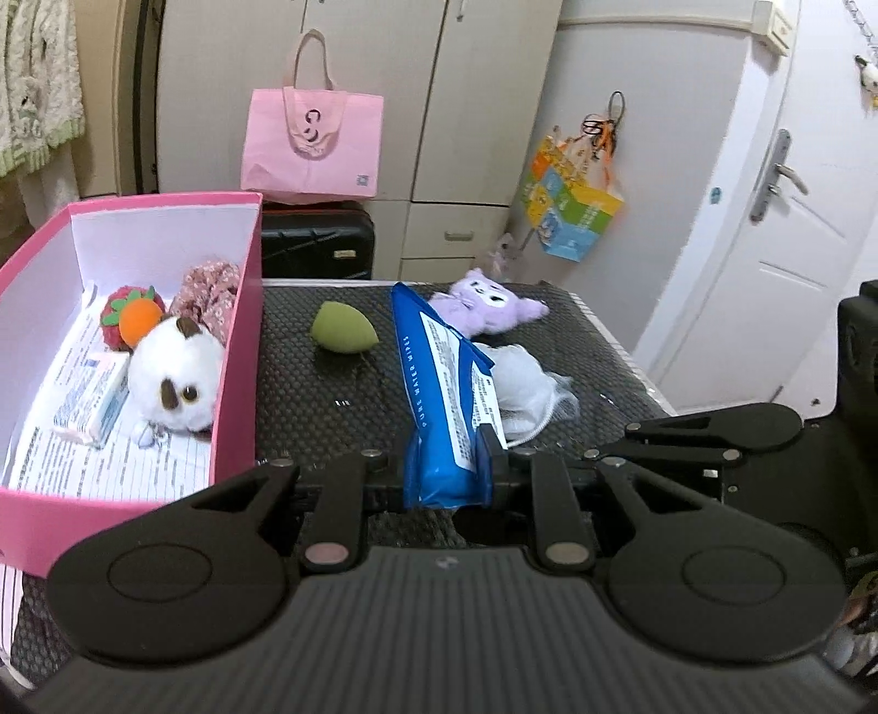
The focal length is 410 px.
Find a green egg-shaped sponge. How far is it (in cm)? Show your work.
Pixel: (339, 328)
Endpoints: (315, 318), (377, 342)
Size in pixels = √((377 − 315)² + (342 − 318)²) = 66 px
Real size ≈ 5.4 cm
Depth = focal length × real size ÷ size in pixels = 410 × 5.4 ÷ 66 = 33.5 cm
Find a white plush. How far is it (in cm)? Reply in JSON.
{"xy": [172, 358], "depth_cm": 19.4}
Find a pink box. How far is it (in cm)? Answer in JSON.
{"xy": [111, 244], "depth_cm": 26.6}
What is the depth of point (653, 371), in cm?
88.6
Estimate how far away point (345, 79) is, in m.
0.828
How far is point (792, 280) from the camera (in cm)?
80.8
